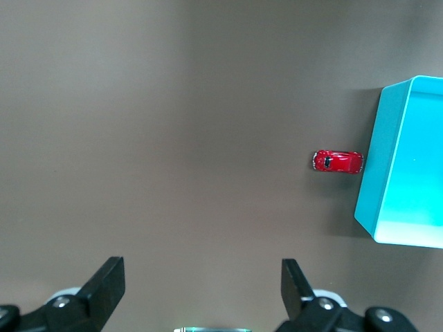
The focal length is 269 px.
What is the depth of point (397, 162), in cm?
60.5
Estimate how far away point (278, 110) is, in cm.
57.1
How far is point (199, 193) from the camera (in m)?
0.605
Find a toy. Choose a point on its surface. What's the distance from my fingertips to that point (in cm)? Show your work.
Where the fingertips would meet: at (205, 264), depth ≈ 16.4 cm
Toy: at (337, 161), depth ≈ 56.8 cm
Ahead = object depth - fingertip depth = 56.8 - 16.4 = 40.4 cm
Right of the fingertips ≈ 25.3 cm
Down from the fingertips ≈ -7.2 cm
Straight-line distance = √(ahead² + right² + down²) = √(40.4² + 25.3² + (-7.2)²) = 48.2 cm
